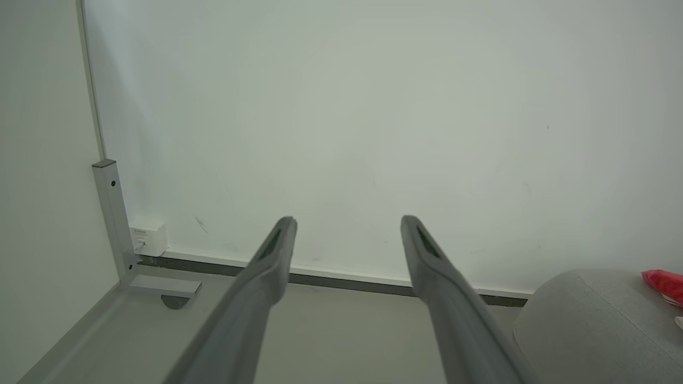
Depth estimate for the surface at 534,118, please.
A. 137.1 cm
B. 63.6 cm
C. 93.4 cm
B
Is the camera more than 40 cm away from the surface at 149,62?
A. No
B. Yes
B
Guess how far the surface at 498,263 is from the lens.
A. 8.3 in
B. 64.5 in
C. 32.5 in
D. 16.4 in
C
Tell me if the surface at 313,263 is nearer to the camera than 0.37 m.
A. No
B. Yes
A
